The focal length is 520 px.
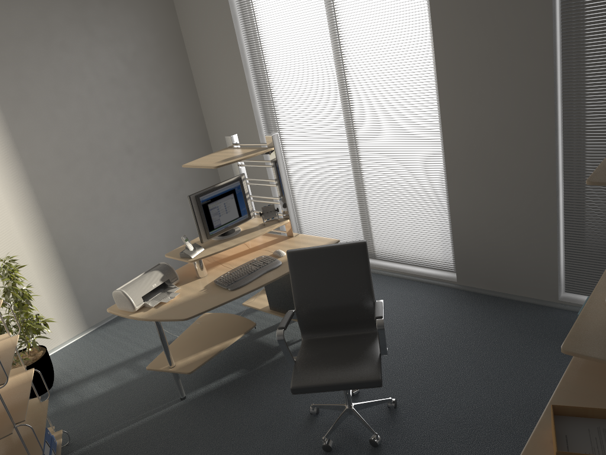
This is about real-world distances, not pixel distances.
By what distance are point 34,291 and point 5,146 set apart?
49.3 inches

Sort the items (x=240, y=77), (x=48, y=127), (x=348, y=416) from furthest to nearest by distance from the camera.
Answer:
(x=240, y=77), (x=48, y=127), (x=348, y=416)

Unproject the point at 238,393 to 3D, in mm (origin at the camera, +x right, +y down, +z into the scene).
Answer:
(-454, 1163, 3677)

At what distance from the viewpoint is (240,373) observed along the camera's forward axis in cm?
389

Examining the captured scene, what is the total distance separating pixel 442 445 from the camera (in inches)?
114

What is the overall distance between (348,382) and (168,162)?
3.50 m

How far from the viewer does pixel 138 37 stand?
5.05 meters

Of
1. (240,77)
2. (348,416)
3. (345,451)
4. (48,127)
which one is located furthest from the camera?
(240,77)

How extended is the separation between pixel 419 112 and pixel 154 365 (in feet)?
9.16

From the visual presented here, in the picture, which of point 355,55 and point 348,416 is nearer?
point 348,416

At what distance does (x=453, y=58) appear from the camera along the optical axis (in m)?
3.67

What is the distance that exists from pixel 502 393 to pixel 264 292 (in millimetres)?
2225

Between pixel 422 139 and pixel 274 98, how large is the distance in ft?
5.20

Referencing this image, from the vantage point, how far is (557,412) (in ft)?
6.26

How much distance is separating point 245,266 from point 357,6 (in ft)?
7.14

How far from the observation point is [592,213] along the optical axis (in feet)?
11.6

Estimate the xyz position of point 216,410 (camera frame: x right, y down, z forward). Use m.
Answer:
(-0.58, 1.24, 3.56)

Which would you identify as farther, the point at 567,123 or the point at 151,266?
the point at 151,266

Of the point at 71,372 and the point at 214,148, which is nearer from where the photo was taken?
the point at 71,372

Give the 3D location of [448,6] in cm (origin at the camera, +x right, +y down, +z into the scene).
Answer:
(99, -149, 355)

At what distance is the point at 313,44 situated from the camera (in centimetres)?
446

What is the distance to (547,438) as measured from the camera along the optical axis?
1917mm

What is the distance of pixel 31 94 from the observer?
4.39 m
